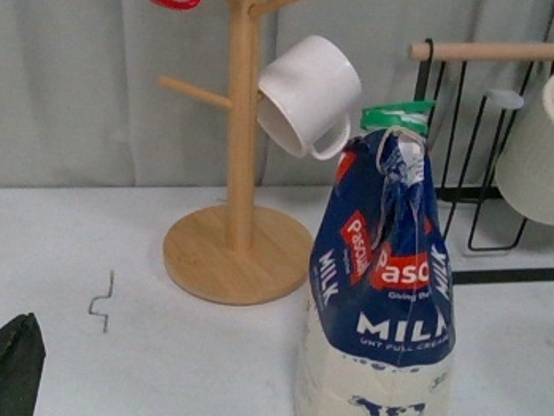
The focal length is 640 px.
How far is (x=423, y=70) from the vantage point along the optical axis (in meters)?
0.476

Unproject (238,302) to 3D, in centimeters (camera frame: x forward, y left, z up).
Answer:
(46.9, 2.9, -6.9)

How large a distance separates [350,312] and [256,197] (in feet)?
1.058

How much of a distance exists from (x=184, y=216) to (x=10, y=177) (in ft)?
0.589

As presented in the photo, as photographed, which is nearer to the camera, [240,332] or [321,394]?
[321,394]

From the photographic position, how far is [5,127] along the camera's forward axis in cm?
53.9

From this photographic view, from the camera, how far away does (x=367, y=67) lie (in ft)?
1.767

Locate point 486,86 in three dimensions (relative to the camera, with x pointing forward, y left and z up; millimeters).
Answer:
(538, -174, 101)

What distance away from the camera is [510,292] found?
1.671 feet

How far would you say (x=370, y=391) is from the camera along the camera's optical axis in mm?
306

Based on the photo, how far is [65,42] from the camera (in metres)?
0.496

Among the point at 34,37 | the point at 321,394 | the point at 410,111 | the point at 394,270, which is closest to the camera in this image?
the point at 394,270

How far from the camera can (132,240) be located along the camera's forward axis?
536 millimetres

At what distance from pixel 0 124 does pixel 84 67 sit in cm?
9.6

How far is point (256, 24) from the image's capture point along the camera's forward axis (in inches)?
16.14

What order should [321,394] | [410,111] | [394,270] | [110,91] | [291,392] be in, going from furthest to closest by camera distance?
[110,91], [291,392], [321,394], [410,111], [394,270]

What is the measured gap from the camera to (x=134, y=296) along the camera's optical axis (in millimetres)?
478

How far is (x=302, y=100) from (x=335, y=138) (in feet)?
0.222

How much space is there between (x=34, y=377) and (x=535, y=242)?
1.729ft

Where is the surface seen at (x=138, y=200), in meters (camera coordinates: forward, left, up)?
(0.585, 0.129, 0.007)

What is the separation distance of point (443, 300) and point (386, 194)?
0.181 ft

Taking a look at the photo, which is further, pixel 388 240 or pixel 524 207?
pixel 524 207

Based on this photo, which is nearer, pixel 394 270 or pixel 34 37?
pixel 394 270
